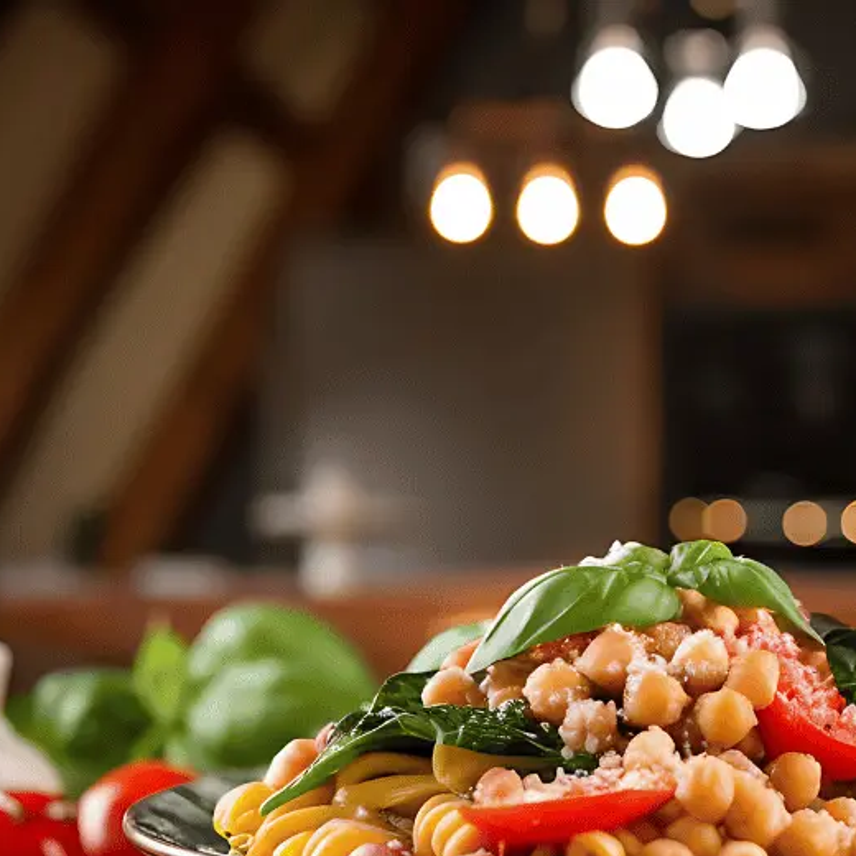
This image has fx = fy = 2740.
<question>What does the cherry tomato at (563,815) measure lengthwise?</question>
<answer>The estimate for the length of the cherry tomato at (563,815) is 1.5 inches.</answer>
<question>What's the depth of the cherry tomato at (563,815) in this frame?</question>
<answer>The camera sees the cherry tomato at (563,815) at a depth of 20.5 inches.</answer>
